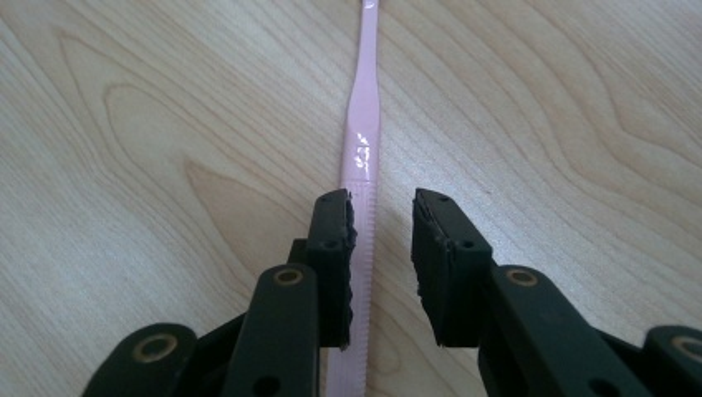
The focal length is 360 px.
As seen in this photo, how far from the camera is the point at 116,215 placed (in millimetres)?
127

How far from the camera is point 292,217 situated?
0.128m

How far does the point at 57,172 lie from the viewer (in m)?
0.129

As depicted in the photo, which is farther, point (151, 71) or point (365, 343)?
point (151, 71)

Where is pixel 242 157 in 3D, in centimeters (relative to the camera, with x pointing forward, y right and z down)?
(13.0, -3.9, -1.5)

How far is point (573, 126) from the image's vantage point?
133 millimetres

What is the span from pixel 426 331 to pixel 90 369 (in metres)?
0.115

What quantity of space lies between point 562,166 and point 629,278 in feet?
0.151

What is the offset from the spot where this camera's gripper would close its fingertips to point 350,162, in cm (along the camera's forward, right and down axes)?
(1.7, -0.9, -1.9)

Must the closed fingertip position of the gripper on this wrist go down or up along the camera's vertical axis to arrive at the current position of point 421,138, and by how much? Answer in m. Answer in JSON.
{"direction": "up", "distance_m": 0.028}

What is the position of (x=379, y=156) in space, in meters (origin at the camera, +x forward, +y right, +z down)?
(0.131, 0.011, -0.015)

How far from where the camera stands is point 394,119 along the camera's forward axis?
132mm

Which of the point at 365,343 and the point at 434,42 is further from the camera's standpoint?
the point at 434,42

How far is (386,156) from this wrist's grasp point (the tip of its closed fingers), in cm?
2.9

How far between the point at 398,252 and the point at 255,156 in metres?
0.062

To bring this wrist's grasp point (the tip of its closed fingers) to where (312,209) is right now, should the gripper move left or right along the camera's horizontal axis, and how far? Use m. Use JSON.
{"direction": "left", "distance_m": 0.022}

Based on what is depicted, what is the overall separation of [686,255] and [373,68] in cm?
13.1

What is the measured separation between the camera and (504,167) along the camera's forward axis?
5.14 inches

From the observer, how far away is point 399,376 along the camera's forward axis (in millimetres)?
122

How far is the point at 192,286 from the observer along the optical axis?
0.125m

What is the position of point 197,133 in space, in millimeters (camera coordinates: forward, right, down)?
(131, -56, -24)

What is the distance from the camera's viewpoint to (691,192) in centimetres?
13.0

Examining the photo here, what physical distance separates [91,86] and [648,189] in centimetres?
20.8

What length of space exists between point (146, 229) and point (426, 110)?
10.9 centimetres
